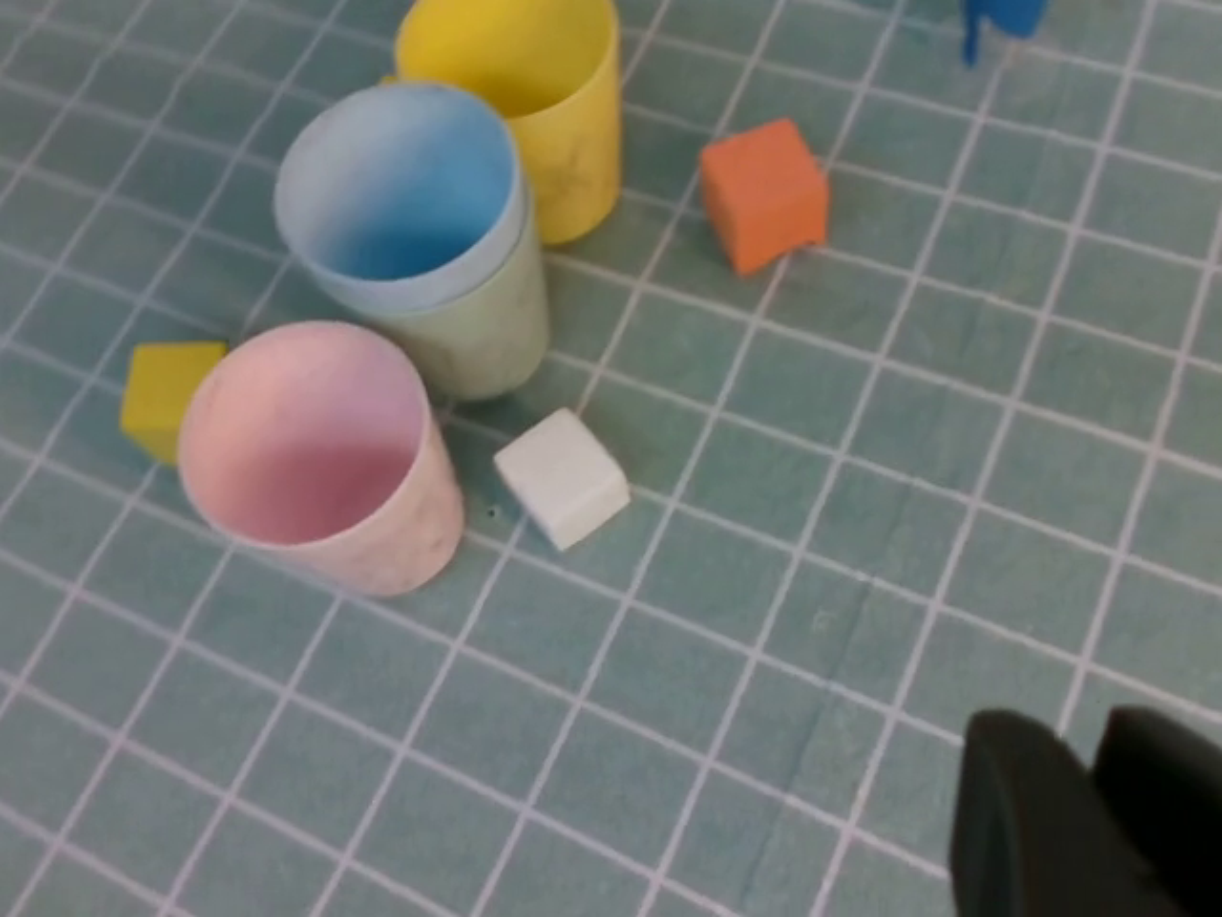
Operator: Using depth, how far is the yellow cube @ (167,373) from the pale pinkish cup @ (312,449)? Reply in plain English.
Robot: My estimate is 7.3 cm.
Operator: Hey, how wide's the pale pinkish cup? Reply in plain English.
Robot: About 9.2 cm.
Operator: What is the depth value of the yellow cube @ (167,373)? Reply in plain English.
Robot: It's 41.8 cm away.
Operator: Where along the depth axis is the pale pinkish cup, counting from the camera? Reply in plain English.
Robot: About 38.7 cm.
